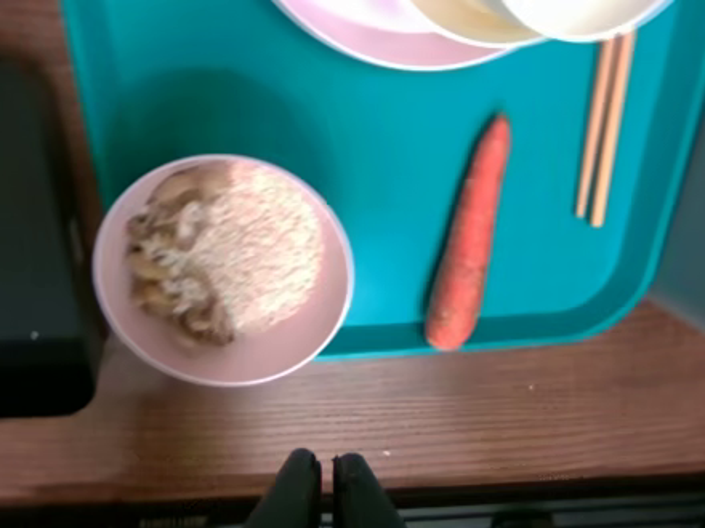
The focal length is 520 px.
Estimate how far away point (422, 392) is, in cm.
34.8
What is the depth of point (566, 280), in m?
0.316
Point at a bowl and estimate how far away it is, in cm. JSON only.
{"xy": [271, 352], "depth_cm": 27.9}
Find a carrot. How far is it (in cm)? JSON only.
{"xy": [457, 296], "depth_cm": 28.3}
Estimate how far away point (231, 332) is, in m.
0.282
